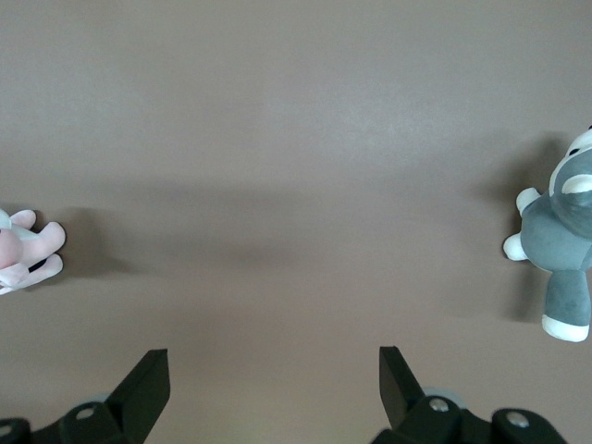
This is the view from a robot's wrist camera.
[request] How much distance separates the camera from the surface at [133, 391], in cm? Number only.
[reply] 11.6
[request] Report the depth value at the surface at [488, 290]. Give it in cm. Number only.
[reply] 56.7
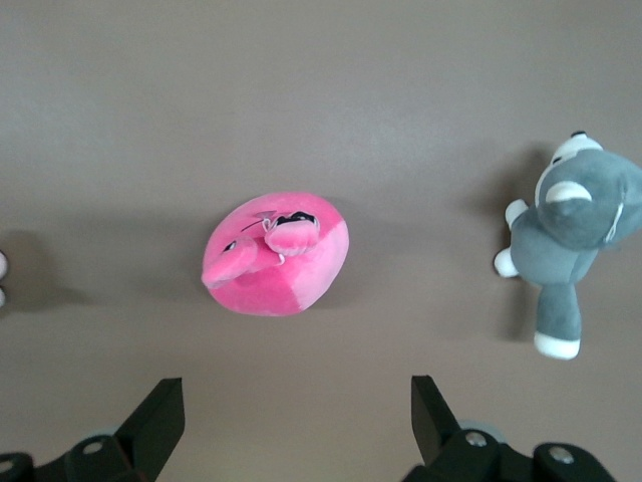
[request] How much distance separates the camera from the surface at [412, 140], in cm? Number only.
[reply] 54.1
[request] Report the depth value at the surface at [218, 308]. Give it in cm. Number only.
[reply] 57.4
